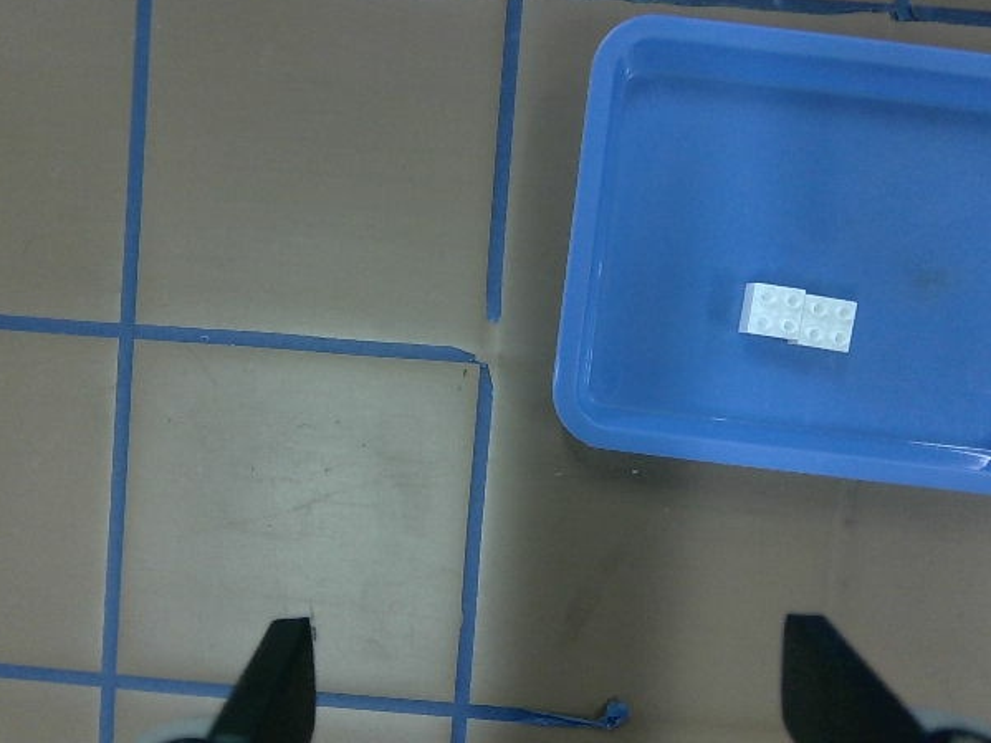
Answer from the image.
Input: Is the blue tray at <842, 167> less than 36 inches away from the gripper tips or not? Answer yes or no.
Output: yes
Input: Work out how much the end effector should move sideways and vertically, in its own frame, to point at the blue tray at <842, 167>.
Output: right by 8.3 inches / up by 5.3 inches
